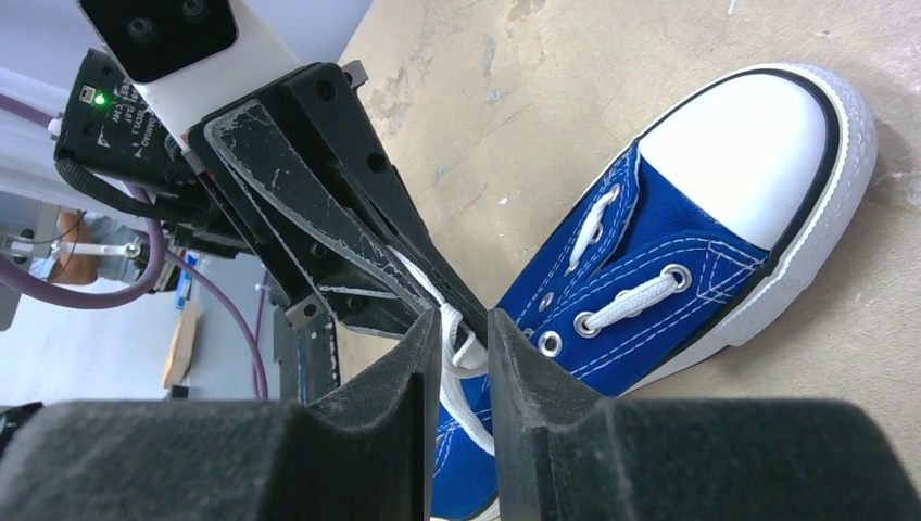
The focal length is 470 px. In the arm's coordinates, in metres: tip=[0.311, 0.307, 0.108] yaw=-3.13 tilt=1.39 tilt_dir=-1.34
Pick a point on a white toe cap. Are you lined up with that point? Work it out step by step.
White toe cap: at (733, 149)
Where the gripper would land if it went straight down: (629, 357)
Gap right in the picture ≈ 0.071 m
Gap up in the picture ≈ 0.050 m
Picture right, in the arm's axes = (cos(yaw), sin(yaw)) = (cos(-3.13), sin(-3.13)) = (-1.000, -0.012)
Picture up, in the arm's axes = (-sin(yaw), cos(yaw)) = (0.012, -1.000)
Move = gap right · picture right + gap up · picture up = 0.071 · (-1.000, -0.012) + 0.050 · (0.012, -1.000) = (-0.070, -0.051) m
Goal = tip + move = (0.311, 0.307) + (-0.070, -0.051) = (0.241, 0.256) m
Distance to move = √((-0.070)² + (-0.051)²) = 0.087 m
Lined up (within 0.02 m)? 0.087 ≥ 0.02, so no
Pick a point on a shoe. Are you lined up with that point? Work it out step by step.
Shoe: at (689, 246)
Where the gripper would land if it went straight down: (629, 357)
Gap right in the picture ≈ 0.052 m
Gap up in the picture ≈ 0.021 m
Picture right, in the arm's axes = (cos(yaw), sin(yaw)) = (cos(-3.13), sin(-3.13)) = (-1.000, -0.012)
Picture up, in the arm's axes = (-sin(yaw), cos(yaw)) = (0.012, -1.000)
Move = gap right · picture right + gap up · picture up = 0.052 · (-1.000, -0.012) + 0.021 · (0.012, -1.000) = (-0.052, -0.022) m
Goal = tip + move = (0.311, 0.307) + (-0.052, -0.022) = (0.259, 0.285) m
Distance to move = √((-0.052)² + (-0.022)²) = 0.056 m
Lined up (within 0.02 m)? 0.056 ≥ 0.02, so no
